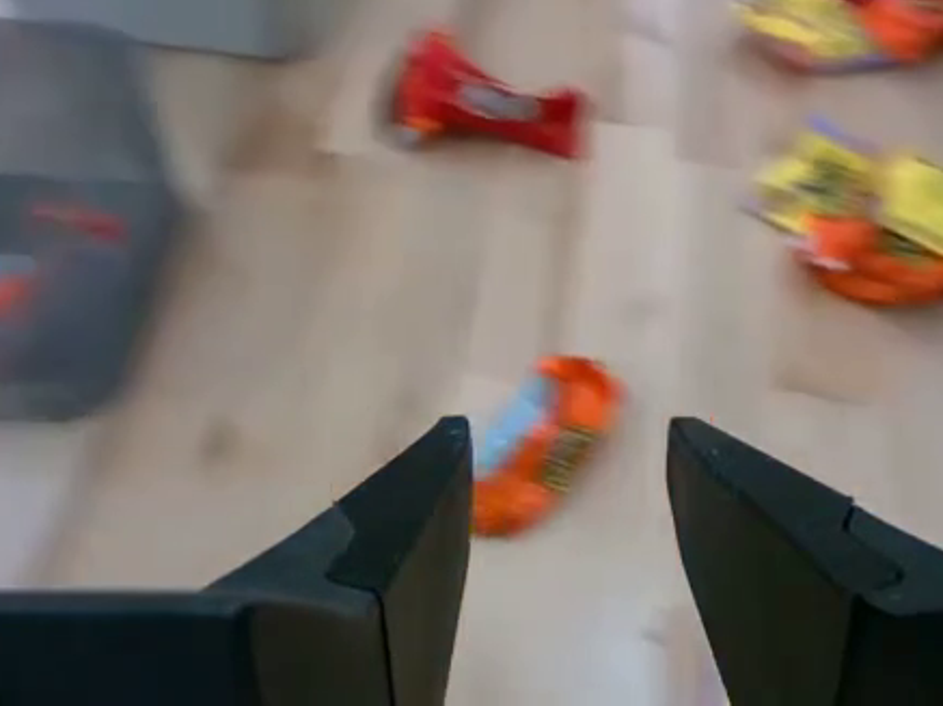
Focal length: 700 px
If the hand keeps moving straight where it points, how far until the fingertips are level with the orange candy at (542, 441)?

about 12.8 centimeters

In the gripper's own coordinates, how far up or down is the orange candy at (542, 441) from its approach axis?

7.1 centimeters down

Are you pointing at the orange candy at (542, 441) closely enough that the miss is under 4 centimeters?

no

